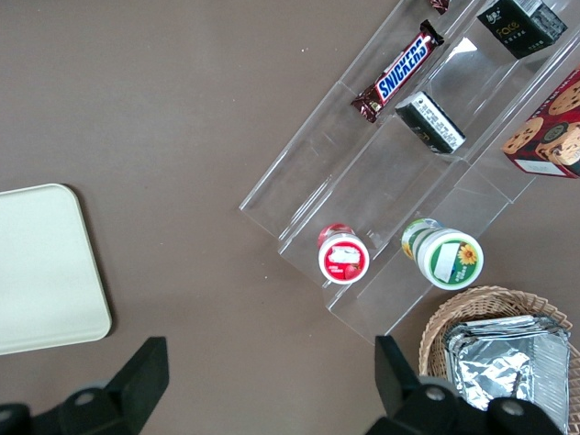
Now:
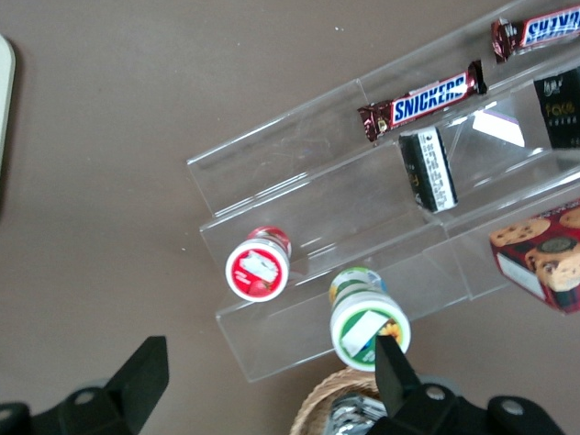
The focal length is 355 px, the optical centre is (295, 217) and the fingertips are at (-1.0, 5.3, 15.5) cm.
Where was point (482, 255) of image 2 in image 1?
[503, 166]
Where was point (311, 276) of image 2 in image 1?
[382, 246]
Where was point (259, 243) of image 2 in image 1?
[335, 239]
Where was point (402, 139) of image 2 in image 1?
[400, 111]
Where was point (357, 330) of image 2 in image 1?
[441, 261]
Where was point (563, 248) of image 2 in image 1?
[560, 132]
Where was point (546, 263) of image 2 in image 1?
[553, 149]
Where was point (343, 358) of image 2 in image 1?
[442, 286]
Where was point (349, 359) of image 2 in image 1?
[446, 285]
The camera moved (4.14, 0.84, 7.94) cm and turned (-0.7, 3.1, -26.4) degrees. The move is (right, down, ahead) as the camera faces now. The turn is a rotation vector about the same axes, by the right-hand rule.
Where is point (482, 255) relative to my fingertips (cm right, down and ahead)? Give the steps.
Same point in image 1: (503, 166)
Lens distortion: small
With the camera's turn undone = (503, 166) rotated by (0.7, -3.1, 26.4) degrees = (480, 254)
Shift in x = 480 - 482 = -2 px, too small to triangulate
Depth ≈ 32.4 cm
Right of the camera = (x - centre x) · depth / focal length = (482 - 295) · 32.4 / 355 = 17.1 cm
Down from the camera = (y - centre y) · depth / focal length = (255 - 217) · 32.4 / 355 = 3.5 cm
From the fingertips = (right, down, depth) - fingertips = (17.1, 3.5, 32.4) - (-1.0, 5.3, 15.5) = (18.1, -1.8, 16.9) cm
Between the fingers? no
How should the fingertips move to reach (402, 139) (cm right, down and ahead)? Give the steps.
Same point in image 1: (400, 111)
Lens distortion: small
With the camera's turn undone = (400, 111) rotated by (0.7, -3.1, 26.4) degrees = (417, 161)
Shift in y = 161 - 139 = 22 px
Pixels from centre = 161 - 217 = -56 px
Depth = (focal length · move down - pixels from centre · move ahead) / shift = (355 · 0.84 - (-56) · 7.94) / 22 = (298.2 - (-444.64)) / 22 = 742.84 / 22 = 33.8 cm
Right of the camera = (x - centre x) · depth / focal length = (402 - 295) · 33.8 / 355 = 10.2 cm
Down from the camera = (y - centre y) · depth / focal length = (139 - 217) · 33.8 / 355 = -7.4 cm
From the fingertips = (right, down, depth) - fingertips = (10.2, -7.4, 33.8) - (-1.0, 5.3, 15.5) = (11.2, -12.7, 18.3) cm
Between the fingers? no
